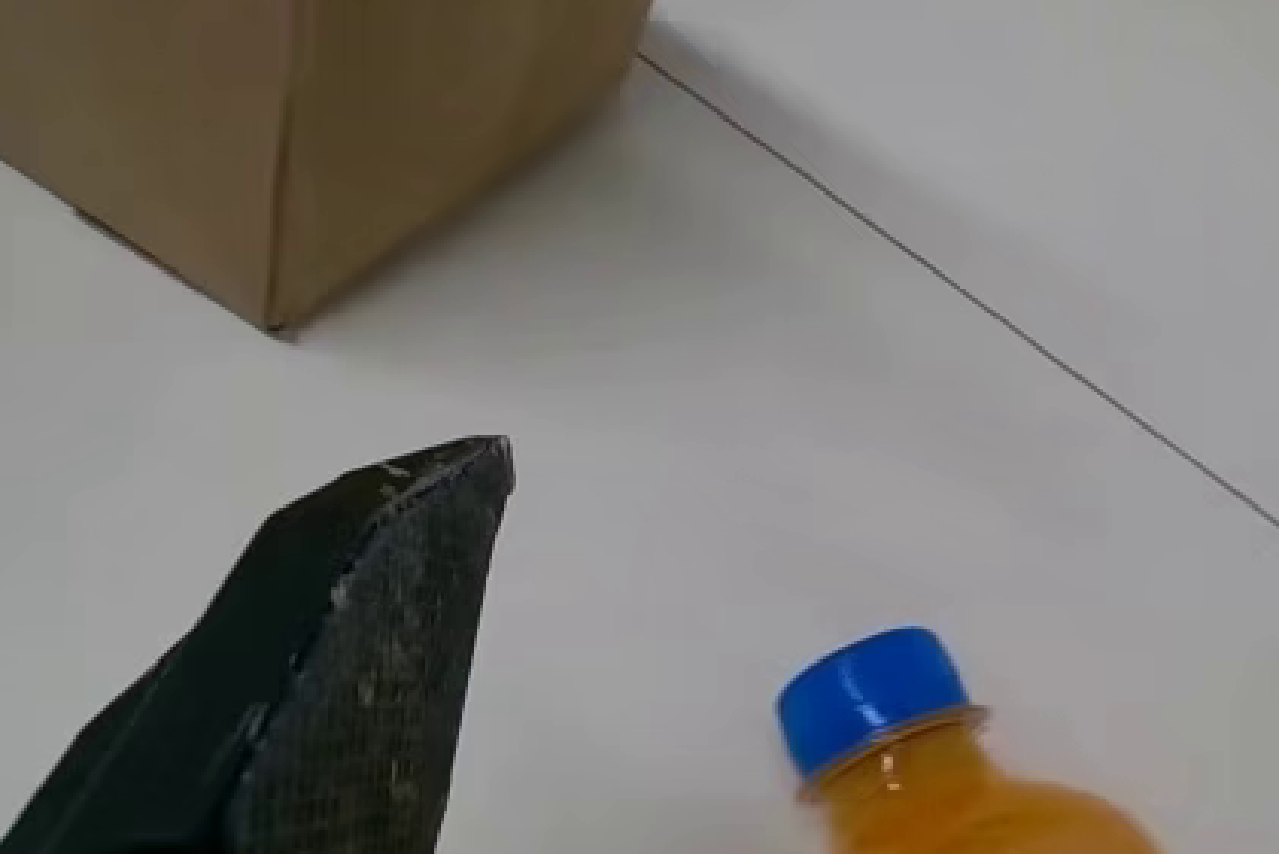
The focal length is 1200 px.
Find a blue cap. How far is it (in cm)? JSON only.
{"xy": [891, 679], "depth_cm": 17.2}
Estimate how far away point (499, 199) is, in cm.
25.8
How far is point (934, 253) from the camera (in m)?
0.285
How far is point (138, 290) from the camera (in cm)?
21.9
